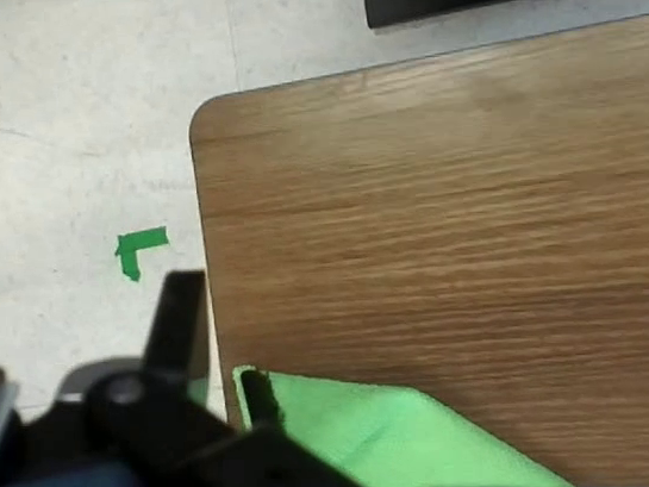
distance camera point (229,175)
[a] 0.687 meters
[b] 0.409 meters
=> [b]
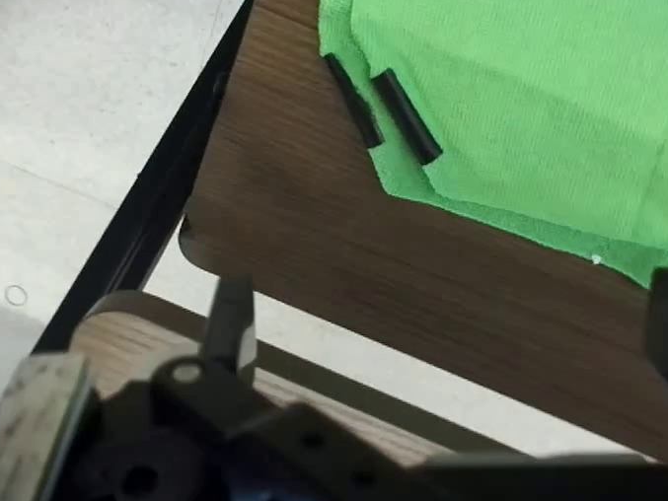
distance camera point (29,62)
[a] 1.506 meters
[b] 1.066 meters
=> [b]
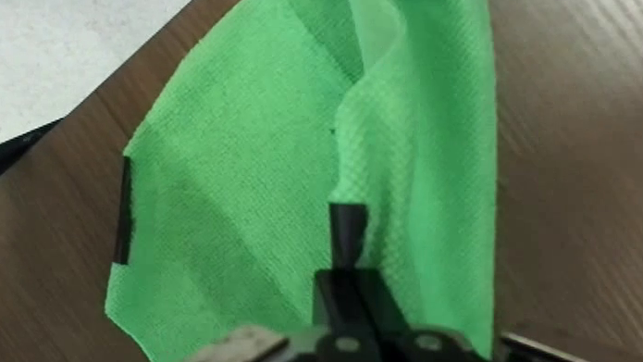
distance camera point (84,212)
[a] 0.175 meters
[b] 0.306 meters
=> [b]
